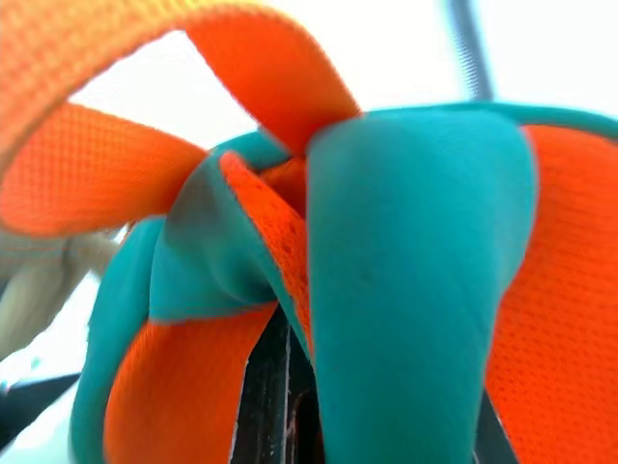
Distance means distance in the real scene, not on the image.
the spot at pixel (303, 135) → the spot at pixel (598, 216) length: 7 cm.
the spot at pixel (303, 135) depth estimate: 8 cm.
depth of the spot at pixel (594, 430): 8 cm.
camera range to the spot at pixel (449, 157): 6 cm.
